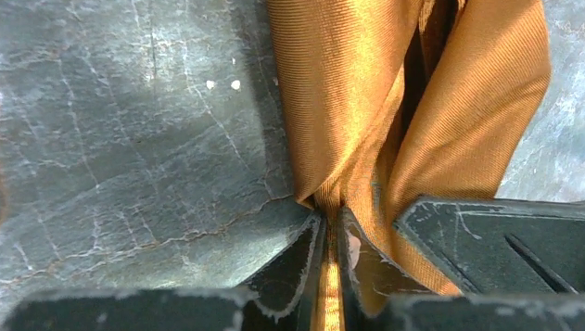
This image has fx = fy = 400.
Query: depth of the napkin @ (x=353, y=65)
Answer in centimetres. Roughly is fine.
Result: about 11 centimeters
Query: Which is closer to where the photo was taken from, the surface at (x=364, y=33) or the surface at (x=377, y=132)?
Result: the surface at (x=364, y=33)
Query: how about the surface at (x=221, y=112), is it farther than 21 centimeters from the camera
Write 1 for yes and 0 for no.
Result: 0
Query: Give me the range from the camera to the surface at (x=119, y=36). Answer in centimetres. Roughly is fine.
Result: about 9 centimeters
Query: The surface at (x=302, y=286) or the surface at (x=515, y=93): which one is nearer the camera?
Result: the surface at (x=302, y=286)
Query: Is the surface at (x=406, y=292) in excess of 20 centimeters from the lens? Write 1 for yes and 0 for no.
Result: 0
